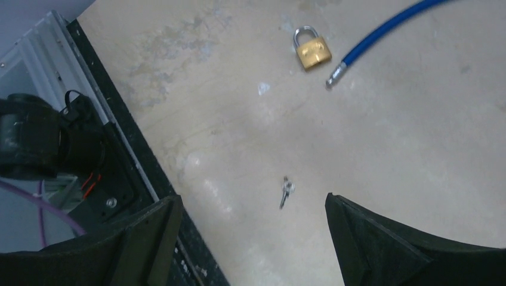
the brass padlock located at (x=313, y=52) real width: 37 mm
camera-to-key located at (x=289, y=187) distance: 316 mm
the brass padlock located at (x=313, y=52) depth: 323 mm
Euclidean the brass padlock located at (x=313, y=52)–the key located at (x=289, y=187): 172 mm
